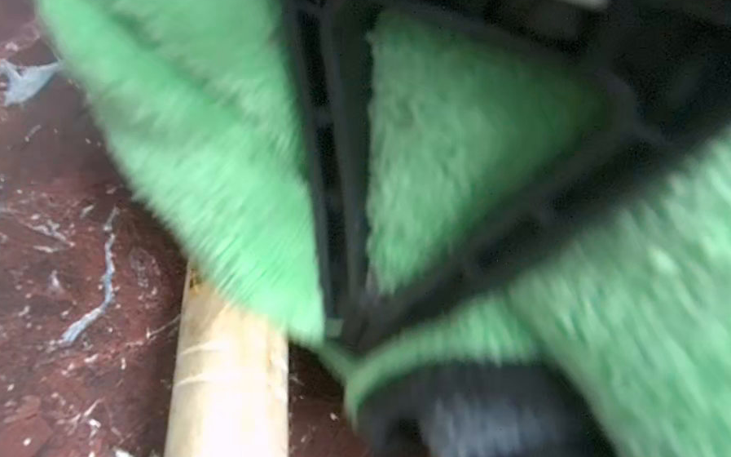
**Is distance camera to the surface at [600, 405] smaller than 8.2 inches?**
Yes

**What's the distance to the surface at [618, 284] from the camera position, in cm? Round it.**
8 centimetres

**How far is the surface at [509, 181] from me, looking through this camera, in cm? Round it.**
9 centimetres

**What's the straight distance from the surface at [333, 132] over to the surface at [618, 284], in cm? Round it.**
5 centimetres

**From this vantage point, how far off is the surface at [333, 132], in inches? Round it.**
4 inches

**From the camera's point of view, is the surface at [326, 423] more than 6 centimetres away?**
Yes

